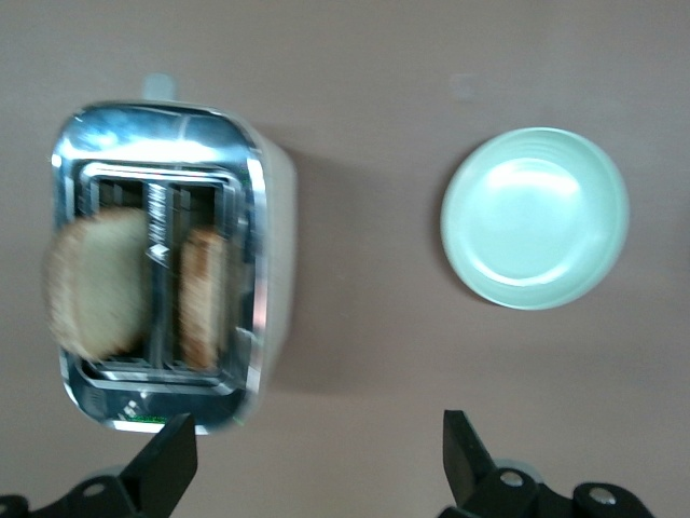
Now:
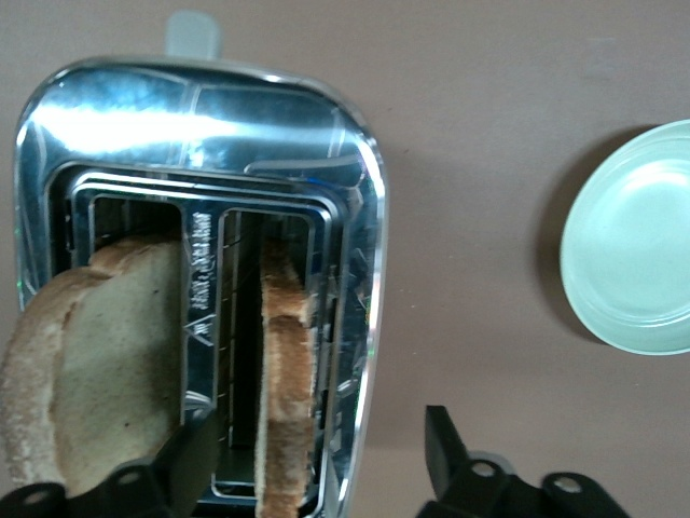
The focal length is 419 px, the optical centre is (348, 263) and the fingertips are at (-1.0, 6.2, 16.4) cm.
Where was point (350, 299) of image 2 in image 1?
[248, 238]
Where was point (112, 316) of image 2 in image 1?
[105, 244]
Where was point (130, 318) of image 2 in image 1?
[115, 248]
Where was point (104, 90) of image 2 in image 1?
[101, 118]
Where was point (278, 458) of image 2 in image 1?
[194, 311]
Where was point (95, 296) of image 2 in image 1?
[96, 230]
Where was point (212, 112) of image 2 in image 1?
[163, 129]
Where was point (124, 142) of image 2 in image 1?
[113, 147]
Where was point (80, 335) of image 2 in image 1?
[87, 248]
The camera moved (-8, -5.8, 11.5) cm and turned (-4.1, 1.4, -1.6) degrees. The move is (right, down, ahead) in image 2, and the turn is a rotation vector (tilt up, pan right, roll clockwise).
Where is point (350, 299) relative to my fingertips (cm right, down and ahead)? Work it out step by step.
Same point in image 1: (248, 238)
Lens distortion: small
Corrected for the turn = (248, 238) rotated by (4.1, -1.4, 1.6) degrees = (238, 205)
Parallax in x = 238 - 350 = -112 px
Pixels from centre = 238 - 348 = -110 px
Depth = (focal length × move right - pixels from centre × move ahead) / parallax = (419 × (-8) - (-110) × 11.5) / (-112) = (-3352 - (-1265)) / (-112) = -2087 / (-112) = 18.6 cm
Right of the camera = (x - centre x) × depth / focal length = (350 - 348) × 18.6 / 419 = 0.1 cm
Down from the camera = (y - centre y) × depth / focal length = (299 - 263) × 18.6 / 419 = 1.6 cm
Offset = (right, down, depth) - fingertips = (0.1, 1.6, 18.6) - (-1.0, 6.2, 16.4) = (1.1, -4.6, 2.2) cm
Between the fingers? no
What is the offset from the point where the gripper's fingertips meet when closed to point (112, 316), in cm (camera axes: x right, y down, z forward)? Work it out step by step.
Same point in image 1: (105, 244)
Lens distortion: small
Corrected for the turn = (105, 244) rotated by (4.1, -1.4, 1.6) degrees = (91, 206)
Parallax in y = 206 - 316 = -110 px
Pixels from centre = 206 - 263 = -57 px
Depth = (focal length × move down - pixels from centre × move ahead) / parallax = (419 × (-5.8) - (-57) × 11.5) / (-110) = (-2430.2 - (-655.5)) / (-110) = -1774.7 / (-110) = 16.1 cm
Right of the camera = (x - centre x) × depth / focal length = (112 - 348) × 16.1 / 419 = -9.1 cm
Down from the camera = (y - centre y) × depth / focal length = (316 - 263) × 16.1 / 419 = 2.0 cm
Offset = (right, down, depth) - fingertips = (-9.1, 2.0, 16.1) - (-1.0, 6.2, 16.4) = (-8.1, -4.2, -0.3) cm
Between the fingers? no
